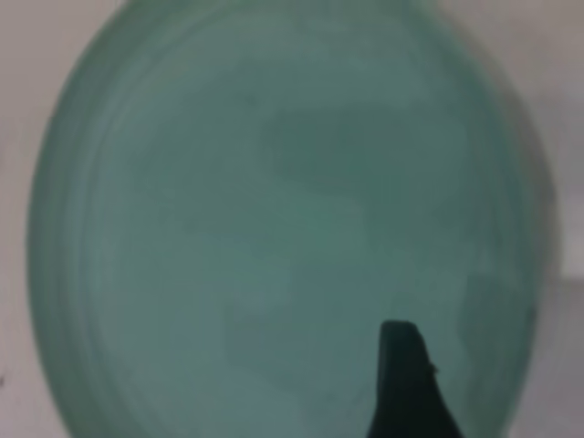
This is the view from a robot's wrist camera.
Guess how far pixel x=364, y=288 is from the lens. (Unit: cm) 18
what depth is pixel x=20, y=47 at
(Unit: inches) 11
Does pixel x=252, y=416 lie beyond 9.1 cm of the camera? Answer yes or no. Yes
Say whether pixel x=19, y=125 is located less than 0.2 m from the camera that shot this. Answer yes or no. No
